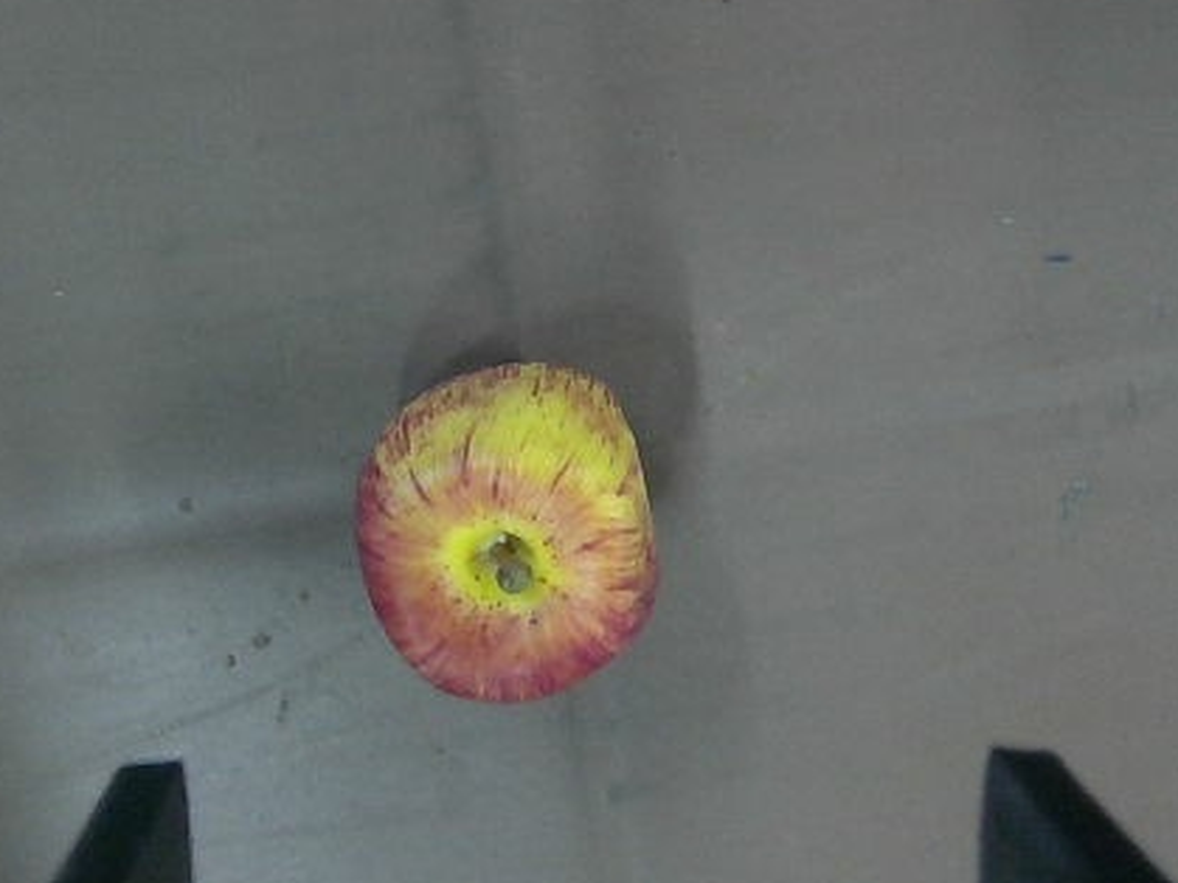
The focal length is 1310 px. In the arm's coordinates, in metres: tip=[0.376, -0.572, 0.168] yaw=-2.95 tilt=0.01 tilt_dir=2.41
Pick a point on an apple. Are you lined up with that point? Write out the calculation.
Apple: pixel (504, 507)
Going straight down, the gripper lands at: (542, 558)
Error right in the picture ≈ -0.007 m
Error up in the picture ≈ 0.011 m
Picture right, in the arm's axes = (cos(yaw), sin(yaw)) = (cos(-2.95), sin(-2.95)) = (-0.982, -0.190)
Picture up, in the arm's axes = (-sin(yaw), cos(yaw)) = (0.190, -0.982)
Move = error right * picture right + error up * picture up = -0.007 * (-0.982, -0.190) + 0.011 * (0.190, -0.982) = (0.009, -0.009) m
Goal = tip + move = (0.376, -0.572) + (0.009, -0.009) = (0.385, -0.581) m
Length of the move = sqrt(0.009^2 + (-0.009)^2) = 0.013 m
Lined up (within 0.02 m)? 0.013 < 0.02, so yes
